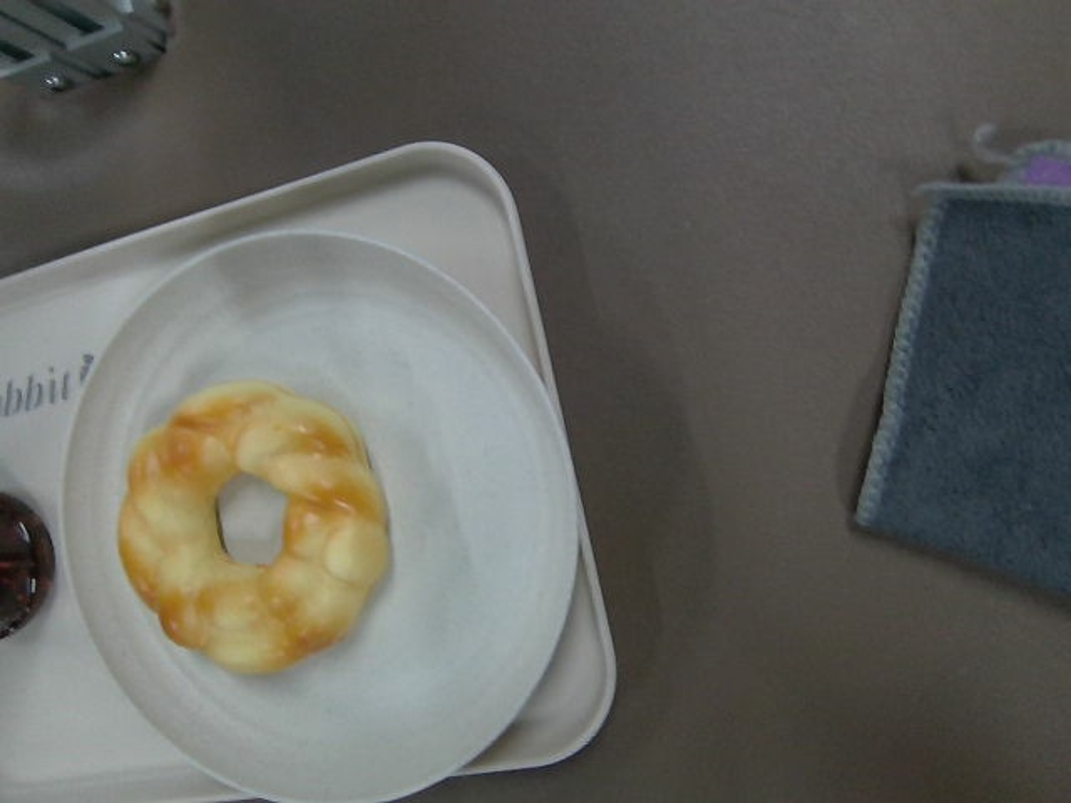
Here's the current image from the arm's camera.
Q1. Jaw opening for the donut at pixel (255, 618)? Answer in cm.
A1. Roughly 10.3cm

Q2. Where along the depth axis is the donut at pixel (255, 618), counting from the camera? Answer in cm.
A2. Roughly 27.7cm

